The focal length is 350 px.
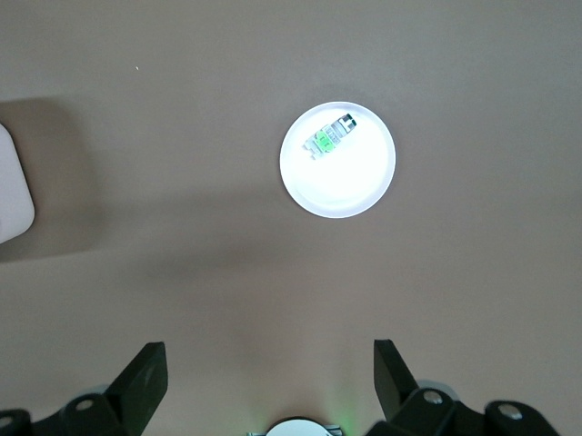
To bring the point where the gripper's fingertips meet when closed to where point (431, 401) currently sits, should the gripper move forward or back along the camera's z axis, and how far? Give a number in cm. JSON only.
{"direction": "back", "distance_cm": 6.2}

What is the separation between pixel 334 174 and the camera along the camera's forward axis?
1.894 ft

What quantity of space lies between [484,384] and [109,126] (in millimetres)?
820

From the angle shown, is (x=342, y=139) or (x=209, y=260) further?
(x=209, y=260)

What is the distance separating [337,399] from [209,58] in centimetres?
64.9

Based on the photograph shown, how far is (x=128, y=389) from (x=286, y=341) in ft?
1.846

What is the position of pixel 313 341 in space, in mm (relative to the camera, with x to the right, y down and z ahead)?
(37, 227, 650)

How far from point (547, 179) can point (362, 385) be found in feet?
1.618

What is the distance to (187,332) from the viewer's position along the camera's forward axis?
0.643 metres

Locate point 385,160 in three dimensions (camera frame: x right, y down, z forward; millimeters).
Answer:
(147, -95, 564)

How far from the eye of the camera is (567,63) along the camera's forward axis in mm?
540

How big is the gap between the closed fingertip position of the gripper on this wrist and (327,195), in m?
0.439

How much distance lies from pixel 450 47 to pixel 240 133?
350 millimetres

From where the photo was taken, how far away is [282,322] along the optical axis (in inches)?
25.22

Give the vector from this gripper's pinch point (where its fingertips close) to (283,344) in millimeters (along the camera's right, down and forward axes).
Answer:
(-8, 172, 486)

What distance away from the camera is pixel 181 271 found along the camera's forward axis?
616 millimetres

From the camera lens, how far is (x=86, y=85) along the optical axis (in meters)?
0.544

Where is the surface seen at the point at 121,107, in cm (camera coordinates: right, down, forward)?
(-27.2, -17.7, 55.2)

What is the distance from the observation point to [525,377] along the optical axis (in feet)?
2.200

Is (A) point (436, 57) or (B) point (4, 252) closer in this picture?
(A) point (436, 57)

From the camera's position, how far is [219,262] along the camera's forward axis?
2.013 feet

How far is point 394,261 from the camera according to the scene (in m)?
0.615

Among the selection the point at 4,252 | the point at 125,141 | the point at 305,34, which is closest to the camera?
the point at 305,34

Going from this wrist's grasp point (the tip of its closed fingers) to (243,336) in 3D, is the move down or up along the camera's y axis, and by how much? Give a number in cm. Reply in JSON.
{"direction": "down", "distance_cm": 15.6}

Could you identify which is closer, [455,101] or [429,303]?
[455,101]

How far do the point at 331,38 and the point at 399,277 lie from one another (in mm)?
410

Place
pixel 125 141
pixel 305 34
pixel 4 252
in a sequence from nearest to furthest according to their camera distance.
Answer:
pixel 305 34 < pixel 125 141 < pixel 4 252
